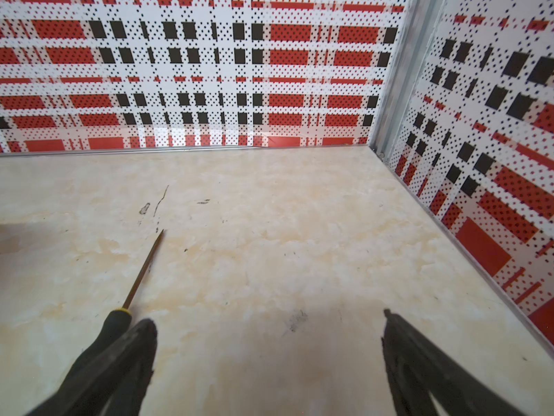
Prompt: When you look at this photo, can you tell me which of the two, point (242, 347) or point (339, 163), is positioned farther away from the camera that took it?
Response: point (339, 163)

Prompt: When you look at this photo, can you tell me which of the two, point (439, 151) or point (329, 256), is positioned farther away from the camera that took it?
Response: point (439, 151)

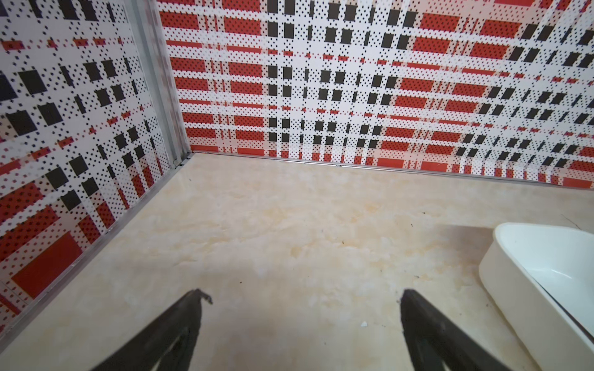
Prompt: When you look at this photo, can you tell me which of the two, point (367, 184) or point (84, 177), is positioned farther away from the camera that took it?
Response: point (367, 184)

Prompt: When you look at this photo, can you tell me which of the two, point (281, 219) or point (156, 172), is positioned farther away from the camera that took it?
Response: point (156, 172)

